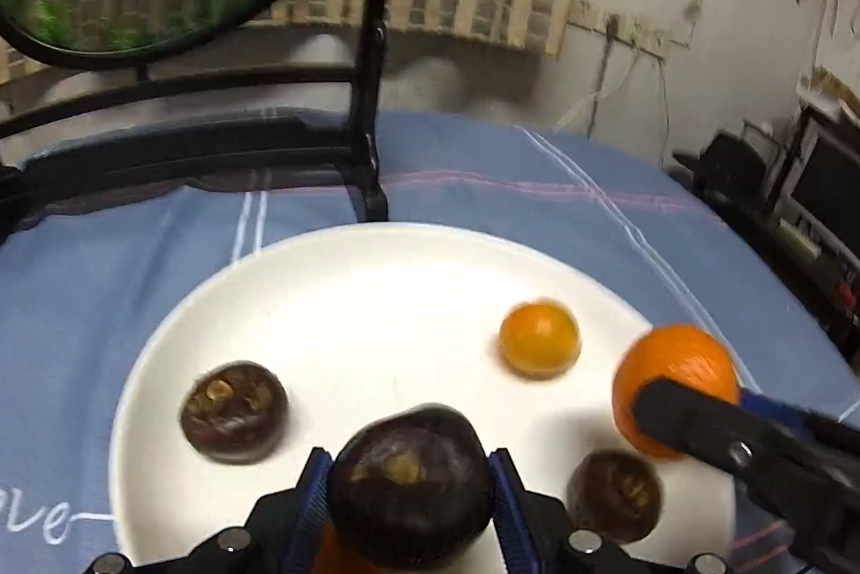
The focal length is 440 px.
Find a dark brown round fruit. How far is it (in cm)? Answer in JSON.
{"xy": [409, 489], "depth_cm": 10.2}
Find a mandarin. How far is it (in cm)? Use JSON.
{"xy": [677, 358], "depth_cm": 11.5}
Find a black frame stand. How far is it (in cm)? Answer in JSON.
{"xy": [160, 137], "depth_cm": 26.6}
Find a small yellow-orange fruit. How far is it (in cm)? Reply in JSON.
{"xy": [539, 337], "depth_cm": 19.4}
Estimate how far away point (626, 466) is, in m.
0.152
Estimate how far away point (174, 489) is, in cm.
13.7
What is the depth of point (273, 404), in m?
0.155
